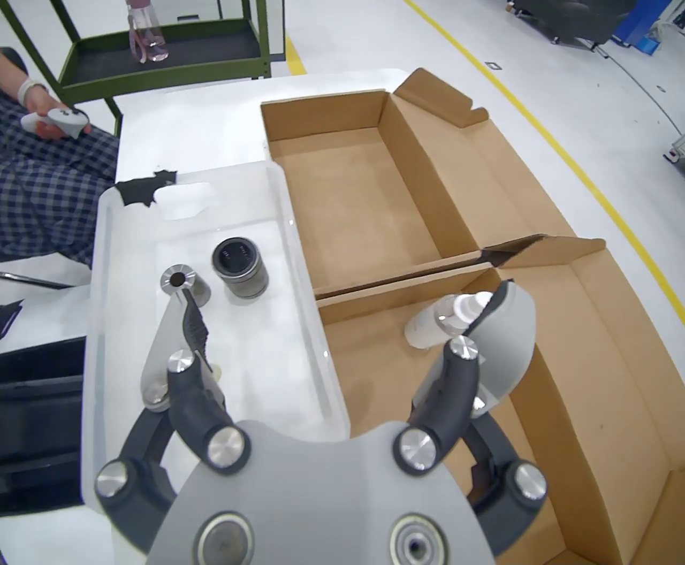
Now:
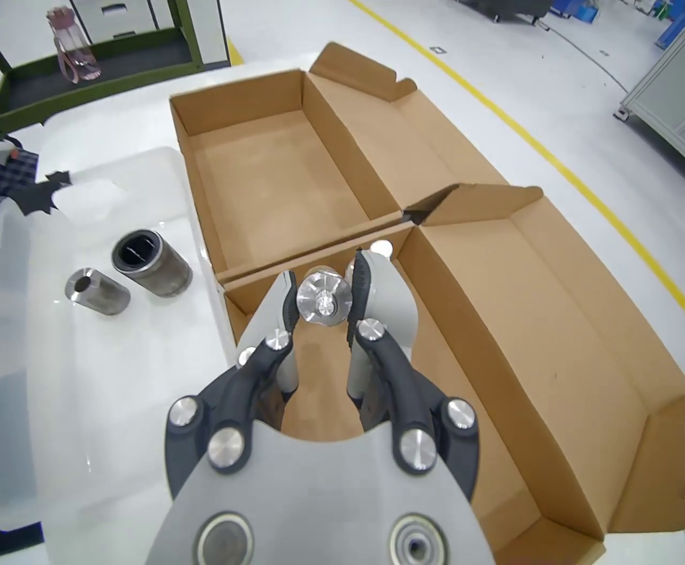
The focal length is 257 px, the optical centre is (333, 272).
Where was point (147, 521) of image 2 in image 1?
hidden
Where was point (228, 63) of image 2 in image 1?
[283, 56]
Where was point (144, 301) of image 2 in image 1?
[224, 299]
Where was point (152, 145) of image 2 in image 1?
[233, 145]
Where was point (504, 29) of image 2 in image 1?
[562, 52]
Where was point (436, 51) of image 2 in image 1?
[492, 66]
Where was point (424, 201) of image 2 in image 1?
[503, 245]
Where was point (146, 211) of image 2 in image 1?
[236, 217]
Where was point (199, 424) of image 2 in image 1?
on the gripper
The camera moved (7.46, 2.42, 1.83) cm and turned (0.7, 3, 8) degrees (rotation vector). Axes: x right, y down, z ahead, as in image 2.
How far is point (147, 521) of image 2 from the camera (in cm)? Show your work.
Match in image 1: hidden, so can't triangulate
Estimated depth: about 21.3 cm
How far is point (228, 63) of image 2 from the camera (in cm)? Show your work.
Match in image 1: (283, 56)
Lens distortion: too large to triangulate
Estimated depth: about 158.9 cm
